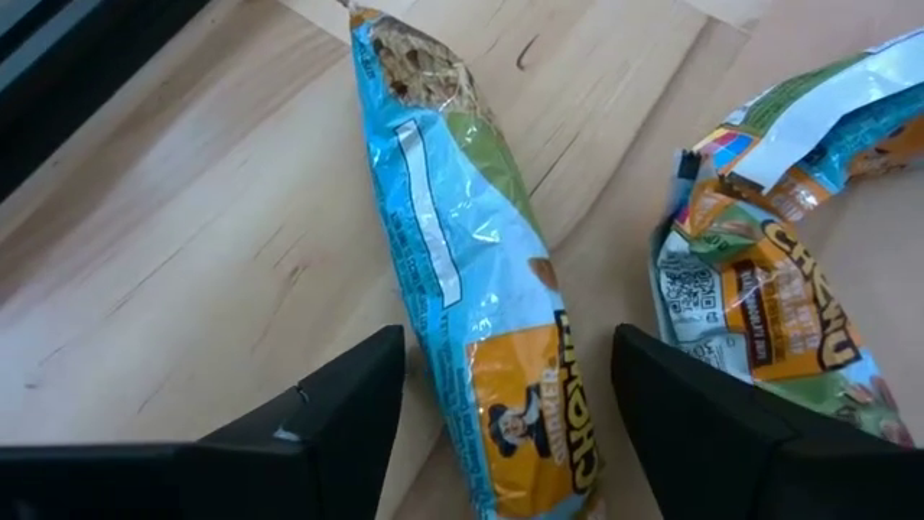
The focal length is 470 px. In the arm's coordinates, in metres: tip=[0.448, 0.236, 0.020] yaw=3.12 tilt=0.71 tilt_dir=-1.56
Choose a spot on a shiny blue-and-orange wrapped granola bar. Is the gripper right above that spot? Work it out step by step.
Shiny blue-and-orange wrapped granola bar: at (469, 275)
Going straight down, the gripper lands at: (509, 346)
Offset right in the picture ≈ -0.009 m
Offset up in the picture ≈ 0.009 m
Picture right, in the arm's axes = (cos(yaw), sin(yaw)) = (cos(3.12), sin(3.12)) = (-1.000, 0.022)
Picture up, in the arm's axes = (-sin(yaw), cos(yaw)) = (-0.022, -1.000)
Move = offset right × picture right + offset up × picture up = -0.009 × (-1.000, 0.022) + 0.009 × (-0.022, -1.000) = (0.009, -0.009) m
New position = tip + move = (0.448, 0.236) + (0.009, -0.009) = (0.457, 0.227) m
Length of the move = √(0.009² + (-0.009)²) = 0.013 m
Lined up (within 0.02 m)? 0.013 < 0.02, so yes
